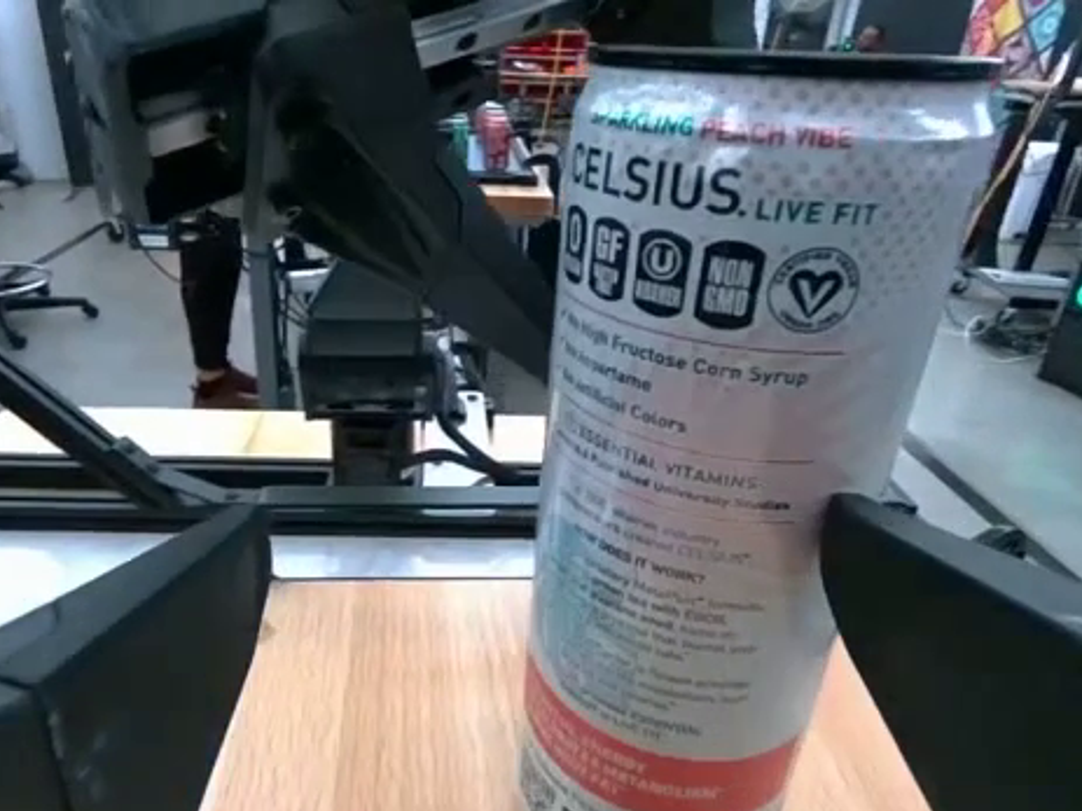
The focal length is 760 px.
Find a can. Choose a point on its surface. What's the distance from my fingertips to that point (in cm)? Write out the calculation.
Where the fingertips would meet: at (539, 547), depth ≈ 10.9 cm
Can: at (777, 171), depth ≈ 8.5 cm
Ahead = object depth - fingertip depth = 8.5 - 10.9 = -2.4 cm
Right of the fingertips ≈ 2.5 cm
Down from the fingertips ≈ -4.6 cm
Distance = √(ahead² + right² + down²) = √((-2.4)² + 2.5² + (-4.6)²) = 5.8 cm
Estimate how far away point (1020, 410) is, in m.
2.671
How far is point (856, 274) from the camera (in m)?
0.089
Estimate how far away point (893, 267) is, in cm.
8.9
